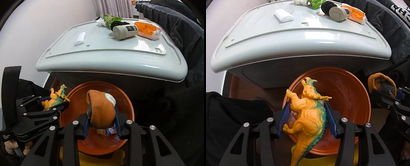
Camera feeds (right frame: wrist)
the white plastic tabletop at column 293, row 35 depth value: 6 in.
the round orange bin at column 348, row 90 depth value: 10 in.
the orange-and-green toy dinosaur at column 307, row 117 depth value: 3 in.
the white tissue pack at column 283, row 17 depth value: 7 in.
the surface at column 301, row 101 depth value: 4 in.
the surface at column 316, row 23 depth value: 7 in.
